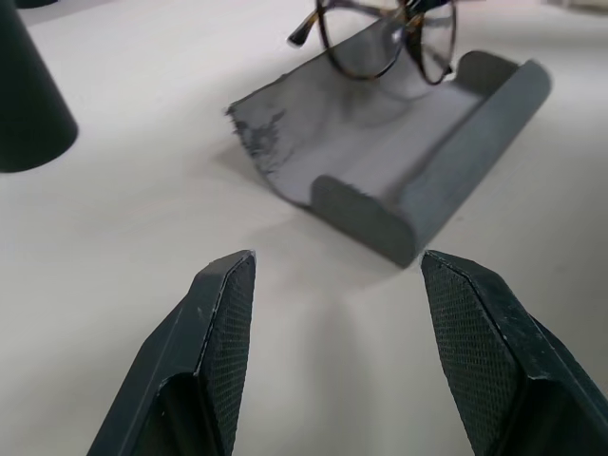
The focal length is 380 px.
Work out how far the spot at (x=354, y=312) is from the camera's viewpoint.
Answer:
Roughly 0.147 metres.
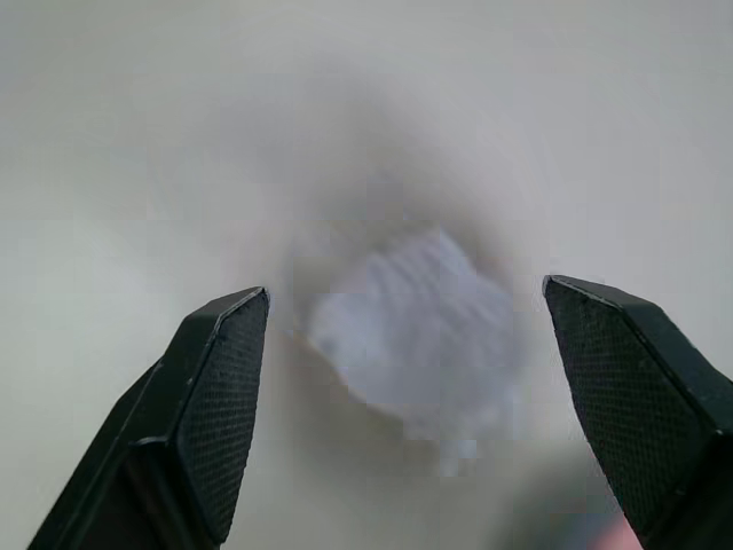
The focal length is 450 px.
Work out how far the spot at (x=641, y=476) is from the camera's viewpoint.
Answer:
Roughly 0.067 metres.
